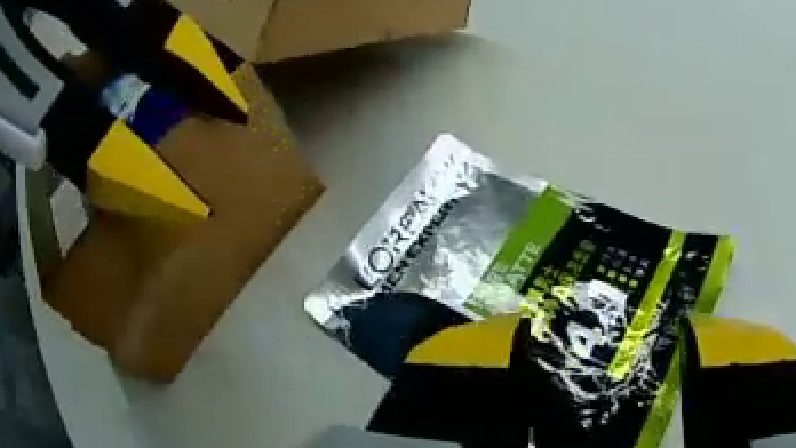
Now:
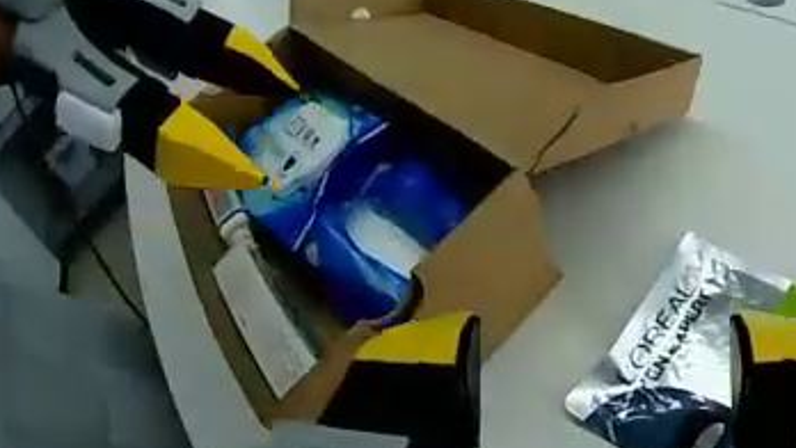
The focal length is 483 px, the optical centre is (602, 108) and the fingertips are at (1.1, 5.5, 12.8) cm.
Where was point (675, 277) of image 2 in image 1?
[421, 180]
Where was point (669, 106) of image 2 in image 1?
[433, 17]
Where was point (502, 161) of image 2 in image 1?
[238, 56]
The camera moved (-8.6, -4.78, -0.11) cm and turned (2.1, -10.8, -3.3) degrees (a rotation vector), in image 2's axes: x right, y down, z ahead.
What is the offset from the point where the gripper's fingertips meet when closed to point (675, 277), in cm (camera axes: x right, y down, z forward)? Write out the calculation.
Match in image 1: (421, 180)
Lens distortion: too large to triangulate
Depth ≈ 24.5 cm
Right of the camera ≈ 3.9 cm
Down from the camera ≈ 9.1 cm
Offset = (right, down, depth) − fingertips = (3.9, 9.1, 24.5) − (1.1, 5.5, 12.8) = (2.8, 3.6, 11.7) cm
Would the fingertips close on that exact spot? no
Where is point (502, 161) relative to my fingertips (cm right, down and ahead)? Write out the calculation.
Match in image 1: (238, 56)
Lens distortion: too large to triangulate
Depth ≈ 20.4 cm
Right of the camera = (x − centre x) × depth ÷ focal length = (502 − 602) × 20.4 ÷ 483 = -4.2 cm
Down from the camera = (y − centre y) × depth ÷ focal length = (161 − 108) × 20.4 ÷ 483 = 2.2 cm
Offset = (right, down, depth) − fingertips = (-4.2, 2.2, 20.4) − (1.1, 5.5, 12.8) = (-5.3, -3.3, 7.6) cm
Would the fingertips close on that exact spot? no
